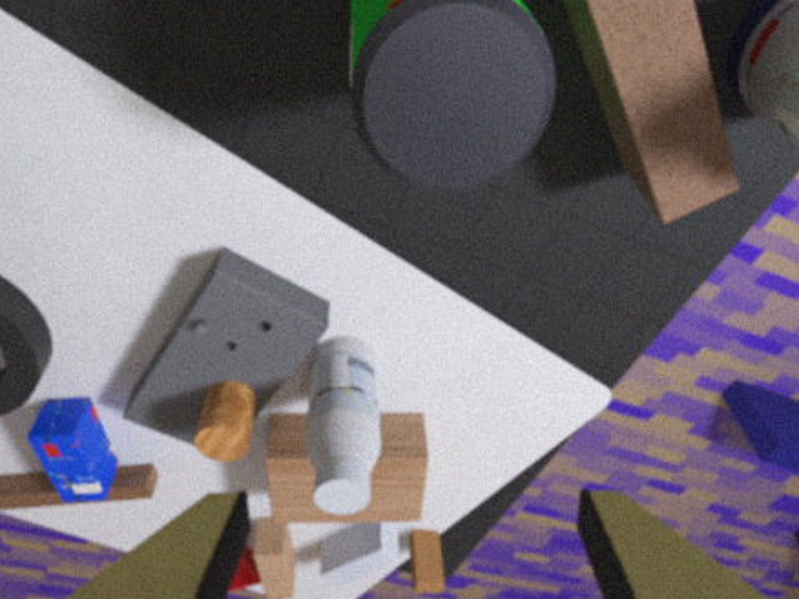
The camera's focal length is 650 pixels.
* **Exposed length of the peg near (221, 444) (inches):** 1.5
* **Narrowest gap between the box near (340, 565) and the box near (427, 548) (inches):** 0.6
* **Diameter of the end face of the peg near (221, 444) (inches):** 1.2
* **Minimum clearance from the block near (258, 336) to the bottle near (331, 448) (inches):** 0.5
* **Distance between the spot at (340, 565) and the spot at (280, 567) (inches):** 1.9
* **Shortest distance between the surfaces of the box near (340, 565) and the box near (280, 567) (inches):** 1.0
